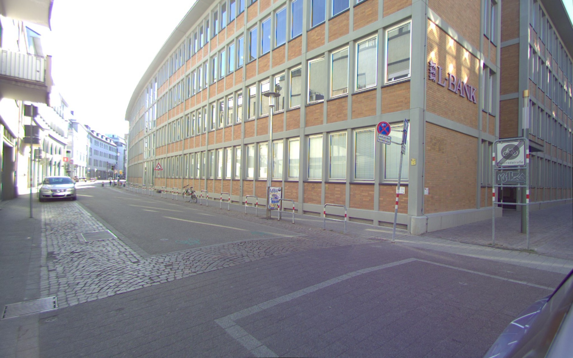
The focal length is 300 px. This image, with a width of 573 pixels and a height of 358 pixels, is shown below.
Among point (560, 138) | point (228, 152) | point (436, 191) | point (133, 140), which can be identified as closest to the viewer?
point (436, 191)

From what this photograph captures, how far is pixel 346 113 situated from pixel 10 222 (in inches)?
458

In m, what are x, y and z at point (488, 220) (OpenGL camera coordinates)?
(8.32, -1.73, -11.98)

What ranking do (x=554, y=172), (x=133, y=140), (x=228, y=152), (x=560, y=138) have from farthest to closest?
(x=133, y=140), (x=560, y=138), (x=554, y=172), (x=228, y=152)

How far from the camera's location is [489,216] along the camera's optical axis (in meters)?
12.6

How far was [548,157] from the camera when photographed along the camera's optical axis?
66.9 feet

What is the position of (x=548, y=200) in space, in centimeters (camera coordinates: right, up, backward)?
(1756, -158, -1957)

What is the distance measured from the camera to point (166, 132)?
30.2 meters

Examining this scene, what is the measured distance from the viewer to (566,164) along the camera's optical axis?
25.0 meters

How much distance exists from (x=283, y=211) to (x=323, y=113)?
15.2 feet

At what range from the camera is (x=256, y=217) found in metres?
11.4

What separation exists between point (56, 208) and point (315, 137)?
1178 cm

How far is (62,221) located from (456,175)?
13.7 m

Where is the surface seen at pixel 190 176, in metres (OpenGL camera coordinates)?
(-7.50, -0.07, -24.10)

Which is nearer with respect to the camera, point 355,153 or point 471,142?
point 355,153

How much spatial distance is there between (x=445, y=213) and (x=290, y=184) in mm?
6417

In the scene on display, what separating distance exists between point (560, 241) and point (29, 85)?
16883 millimetres

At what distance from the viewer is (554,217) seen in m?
13.7

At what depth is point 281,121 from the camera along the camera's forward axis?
14.4m

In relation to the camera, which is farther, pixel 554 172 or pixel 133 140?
pixel 133 140

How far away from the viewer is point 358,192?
10.8 metres

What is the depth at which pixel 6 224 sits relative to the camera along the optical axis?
28.3ft

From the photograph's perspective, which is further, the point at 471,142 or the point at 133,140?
the point at 133,140
